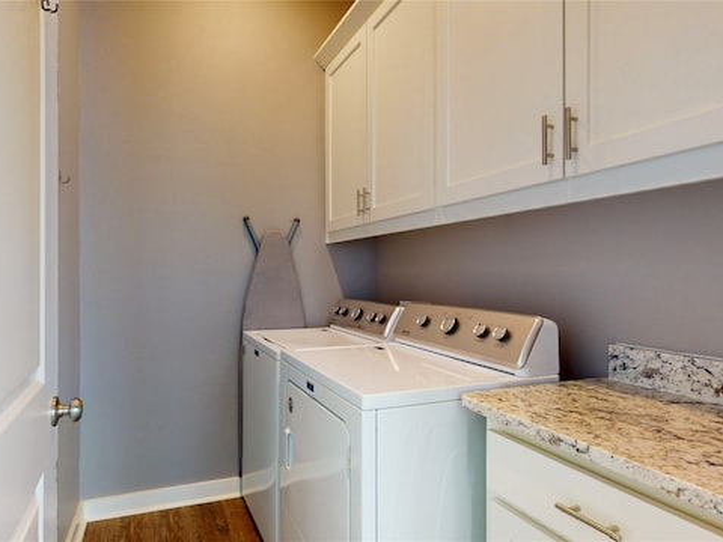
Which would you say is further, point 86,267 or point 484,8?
point 86,267

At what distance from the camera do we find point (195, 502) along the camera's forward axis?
2.32m

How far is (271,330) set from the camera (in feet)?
7.86

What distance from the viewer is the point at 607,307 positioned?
4.79ft

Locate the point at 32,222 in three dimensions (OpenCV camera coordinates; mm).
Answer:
(-544, -81, 708)

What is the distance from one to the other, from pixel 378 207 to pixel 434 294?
1.75ft

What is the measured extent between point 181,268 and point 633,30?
2047 millimetres

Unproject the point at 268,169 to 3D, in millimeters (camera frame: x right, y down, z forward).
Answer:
(-521, -566, 2516)

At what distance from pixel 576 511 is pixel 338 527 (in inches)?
24.7

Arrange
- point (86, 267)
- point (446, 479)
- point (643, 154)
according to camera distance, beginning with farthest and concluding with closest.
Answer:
1. point (86, 267)
2. point (446, 479)
3. point (643, 154)

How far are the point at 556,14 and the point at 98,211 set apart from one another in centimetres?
204

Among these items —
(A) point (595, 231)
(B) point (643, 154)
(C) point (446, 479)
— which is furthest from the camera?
(A) point (595, 231)

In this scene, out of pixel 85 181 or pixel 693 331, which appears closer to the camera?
pixel 693 331

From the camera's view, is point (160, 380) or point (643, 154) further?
point (160, 380)

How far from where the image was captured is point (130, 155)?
7.28ft

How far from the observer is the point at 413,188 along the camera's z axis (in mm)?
1757

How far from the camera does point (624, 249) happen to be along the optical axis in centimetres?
141

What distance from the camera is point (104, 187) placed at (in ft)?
7.09

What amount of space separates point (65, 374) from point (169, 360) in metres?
0.62

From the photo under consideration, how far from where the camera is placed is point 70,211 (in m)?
1.85

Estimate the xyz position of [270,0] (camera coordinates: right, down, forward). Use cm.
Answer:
(-51, -150, 251)

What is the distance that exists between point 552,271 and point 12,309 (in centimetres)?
154

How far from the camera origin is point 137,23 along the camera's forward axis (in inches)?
87.3
